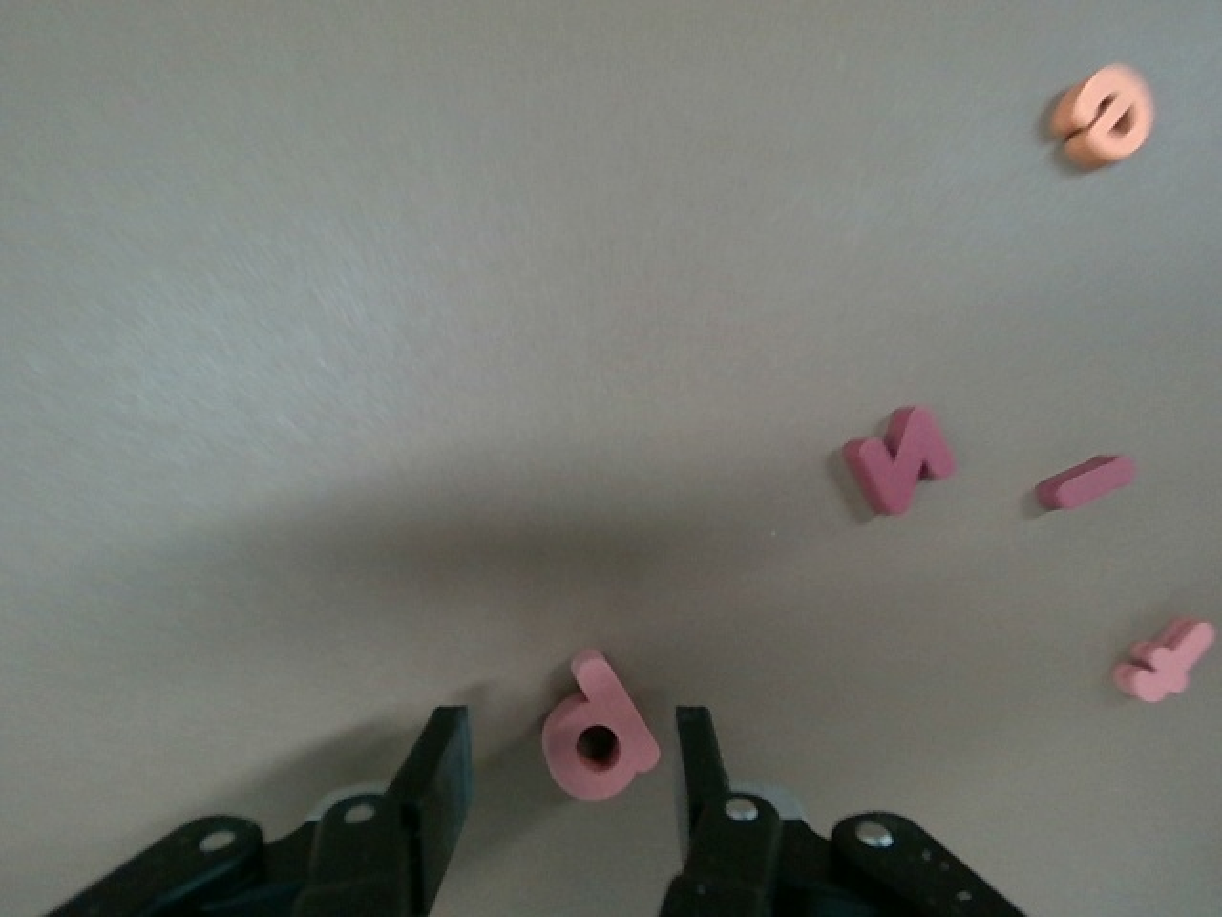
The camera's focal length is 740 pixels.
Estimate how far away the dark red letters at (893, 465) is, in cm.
20.7
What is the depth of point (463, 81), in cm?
17.0
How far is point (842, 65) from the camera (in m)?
0.195
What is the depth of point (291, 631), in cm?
16.6
